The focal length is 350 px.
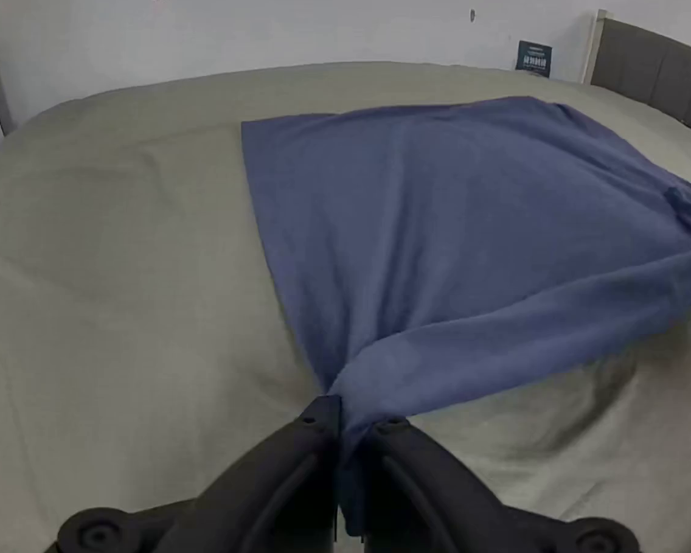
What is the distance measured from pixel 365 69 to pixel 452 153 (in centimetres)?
62.6

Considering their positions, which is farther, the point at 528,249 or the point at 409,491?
the point at 528,249

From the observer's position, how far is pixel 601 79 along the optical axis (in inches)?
37.26

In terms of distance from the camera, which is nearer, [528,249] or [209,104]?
[528,249]

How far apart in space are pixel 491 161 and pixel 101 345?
379mm

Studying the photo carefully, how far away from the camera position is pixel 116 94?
0.722 meters

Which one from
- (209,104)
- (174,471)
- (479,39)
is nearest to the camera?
(174,471)

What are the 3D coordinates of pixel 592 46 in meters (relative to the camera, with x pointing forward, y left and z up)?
(0.933, -0.992, 0.909)

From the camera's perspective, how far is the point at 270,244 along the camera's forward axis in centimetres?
25.6

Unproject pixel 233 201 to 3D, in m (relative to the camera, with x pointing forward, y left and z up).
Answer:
(0.301, 0.103, 0.068)

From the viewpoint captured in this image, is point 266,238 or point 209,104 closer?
point 266,238

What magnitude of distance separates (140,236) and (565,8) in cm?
153.4

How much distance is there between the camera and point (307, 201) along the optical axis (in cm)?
29.0

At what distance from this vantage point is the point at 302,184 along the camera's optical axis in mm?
309

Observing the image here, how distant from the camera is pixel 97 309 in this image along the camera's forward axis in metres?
0.209

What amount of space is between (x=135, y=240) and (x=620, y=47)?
60.75 inches

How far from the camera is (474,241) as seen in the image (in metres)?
0.248

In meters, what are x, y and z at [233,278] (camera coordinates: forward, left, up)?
(0.235, 0.079, -0.002)

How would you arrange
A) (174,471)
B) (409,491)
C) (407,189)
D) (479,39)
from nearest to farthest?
(409,491) < (174,471) < (407,189) < (479,39)

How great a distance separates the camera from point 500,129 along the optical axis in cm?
37.7

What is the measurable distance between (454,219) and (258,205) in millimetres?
166

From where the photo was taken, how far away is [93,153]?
1.305 feet

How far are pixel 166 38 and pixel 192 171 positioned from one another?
0.772 meters
